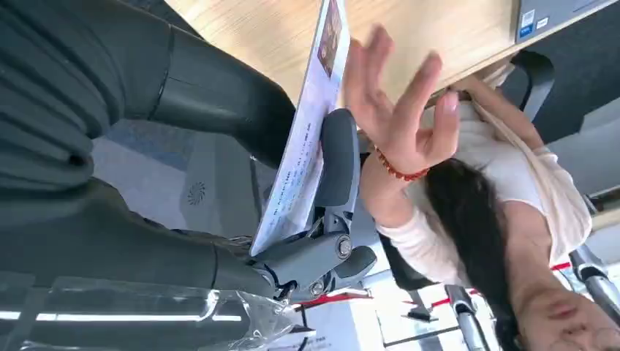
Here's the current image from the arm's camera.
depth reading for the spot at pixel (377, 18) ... 427 mm
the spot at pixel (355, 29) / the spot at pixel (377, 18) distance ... 32 mm
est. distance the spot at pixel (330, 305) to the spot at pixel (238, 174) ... 4157 mm
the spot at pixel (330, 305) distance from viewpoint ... 4848 mm
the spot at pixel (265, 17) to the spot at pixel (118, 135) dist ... 1373 mm
